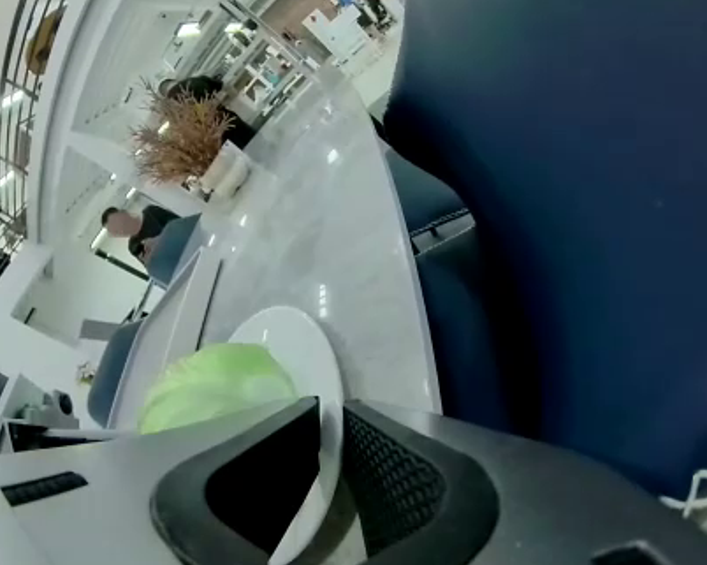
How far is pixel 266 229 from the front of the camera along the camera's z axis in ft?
0.939

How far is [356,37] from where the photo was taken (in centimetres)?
364.4

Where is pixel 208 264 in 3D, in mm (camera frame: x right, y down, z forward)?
(-191, -23, 322)

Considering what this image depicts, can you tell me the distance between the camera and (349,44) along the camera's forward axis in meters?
3.744

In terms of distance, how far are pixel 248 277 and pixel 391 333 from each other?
0.188 metres

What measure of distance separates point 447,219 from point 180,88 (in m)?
2.268

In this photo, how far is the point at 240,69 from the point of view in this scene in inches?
76.75

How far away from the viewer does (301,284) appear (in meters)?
0.185

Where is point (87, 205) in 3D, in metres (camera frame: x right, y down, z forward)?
(-5.244, -1.518, 3.699)

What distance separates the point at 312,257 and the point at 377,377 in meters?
0.107

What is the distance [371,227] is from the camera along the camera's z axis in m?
0.162

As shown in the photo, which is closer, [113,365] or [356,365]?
[356,365]

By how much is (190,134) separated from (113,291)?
242.15 inches

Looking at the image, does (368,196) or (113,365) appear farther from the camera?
(113,365)

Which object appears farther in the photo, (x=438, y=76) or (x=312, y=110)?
(x=312, y=110)

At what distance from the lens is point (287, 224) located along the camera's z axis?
252 mm

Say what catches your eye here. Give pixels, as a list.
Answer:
- blue chair [644,166]

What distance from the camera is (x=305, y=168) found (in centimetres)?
30.0
